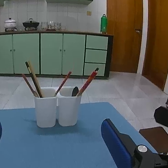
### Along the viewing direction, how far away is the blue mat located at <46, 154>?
13.5 in

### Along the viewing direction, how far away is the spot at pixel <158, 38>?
98.6 in

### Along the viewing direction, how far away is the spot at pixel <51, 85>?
79.3 in

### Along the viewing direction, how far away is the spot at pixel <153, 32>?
102.8 in

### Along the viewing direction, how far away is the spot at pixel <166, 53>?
89.0 in

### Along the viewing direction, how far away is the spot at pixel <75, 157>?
13.8 in

